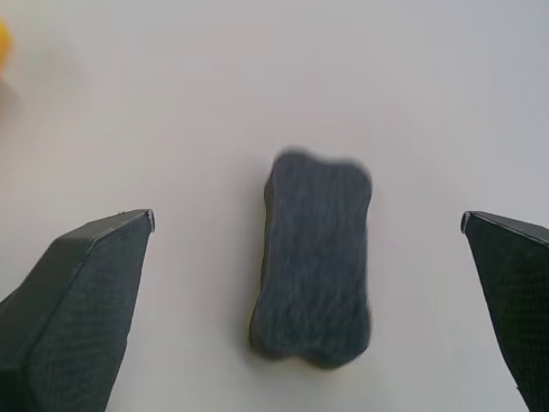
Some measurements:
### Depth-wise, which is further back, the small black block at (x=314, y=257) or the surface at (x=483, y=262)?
The small black block at (x=314, y=257) is the farther one.

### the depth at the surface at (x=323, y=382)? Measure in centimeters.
Its depth is about 13.9 centimeters.

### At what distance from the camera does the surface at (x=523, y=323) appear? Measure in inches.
Estimated at 3.1 inches.

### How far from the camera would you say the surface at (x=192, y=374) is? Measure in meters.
Somewhere near 0.133 meters.

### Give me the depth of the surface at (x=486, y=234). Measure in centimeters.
I'd say 9.2 centimeters.

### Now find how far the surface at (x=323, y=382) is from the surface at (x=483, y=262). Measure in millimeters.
About 69 millimeters.

